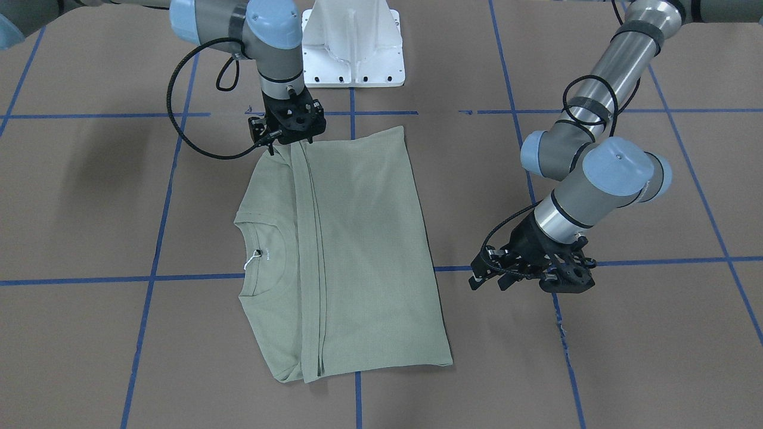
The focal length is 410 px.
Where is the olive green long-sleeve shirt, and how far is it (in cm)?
(338, 271), 82.5 cm
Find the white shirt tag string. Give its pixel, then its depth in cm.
(254, 255), 83.5 cm
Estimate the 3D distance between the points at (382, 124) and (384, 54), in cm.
21.1
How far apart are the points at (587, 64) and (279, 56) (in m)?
0.876
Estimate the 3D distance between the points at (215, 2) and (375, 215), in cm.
47.3
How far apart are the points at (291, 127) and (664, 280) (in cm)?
80.7
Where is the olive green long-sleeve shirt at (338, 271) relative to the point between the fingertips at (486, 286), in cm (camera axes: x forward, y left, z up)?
8.1, 27.5, 1.6
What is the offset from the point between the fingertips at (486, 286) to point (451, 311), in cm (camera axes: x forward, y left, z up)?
6.5, 5.2, -6.0
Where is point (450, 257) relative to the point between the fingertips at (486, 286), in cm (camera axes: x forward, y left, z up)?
11.1, 4.6, 4.2
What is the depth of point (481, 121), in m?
1.009
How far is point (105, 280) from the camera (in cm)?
80.5
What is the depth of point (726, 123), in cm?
103.9
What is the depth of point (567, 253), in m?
0.596
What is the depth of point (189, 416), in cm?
71.2
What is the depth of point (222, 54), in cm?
106.0
